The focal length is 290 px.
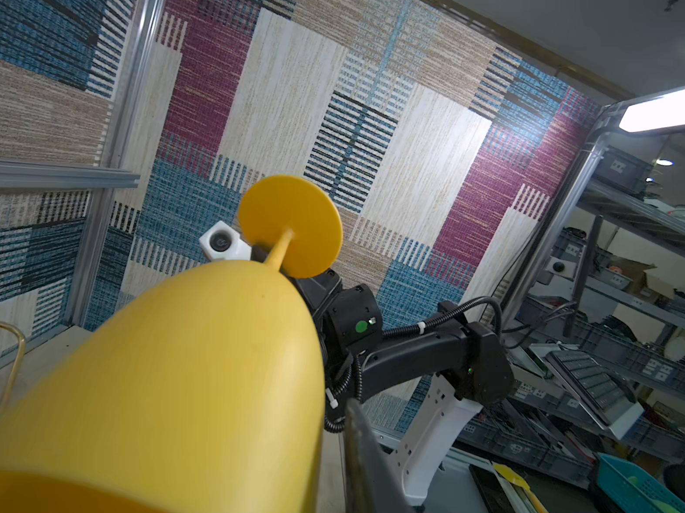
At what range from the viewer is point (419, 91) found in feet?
2.17

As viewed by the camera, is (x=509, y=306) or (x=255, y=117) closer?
(x=255, y=117)

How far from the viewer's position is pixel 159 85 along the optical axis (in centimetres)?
61.2

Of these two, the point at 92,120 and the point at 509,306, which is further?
the point at 509,306

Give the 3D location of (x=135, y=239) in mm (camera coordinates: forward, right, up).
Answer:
(683, -513, 39)

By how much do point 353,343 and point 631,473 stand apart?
1618 millimetres

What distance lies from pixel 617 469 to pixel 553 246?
102.7 cm

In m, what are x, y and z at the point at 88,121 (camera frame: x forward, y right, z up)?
(0.539, -0.511, 0.254)

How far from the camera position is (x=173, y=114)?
2.058 ft

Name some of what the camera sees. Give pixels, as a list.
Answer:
- bowl (188, 380)

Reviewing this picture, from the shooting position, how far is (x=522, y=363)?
2.542ft

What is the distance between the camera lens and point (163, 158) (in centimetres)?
64.6

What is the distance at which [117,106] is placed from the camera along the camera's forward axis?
1.930 ft

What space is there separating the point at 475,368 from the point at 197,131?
2.271 feet

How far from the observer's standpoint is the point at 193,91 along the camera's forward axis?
2.037 ft

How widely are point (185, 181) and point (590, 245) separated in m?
0.87

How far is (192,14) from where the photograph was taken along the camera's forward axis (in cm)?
58.8

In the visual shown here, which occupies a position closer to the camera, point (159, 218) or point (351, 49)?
point (351, 49)
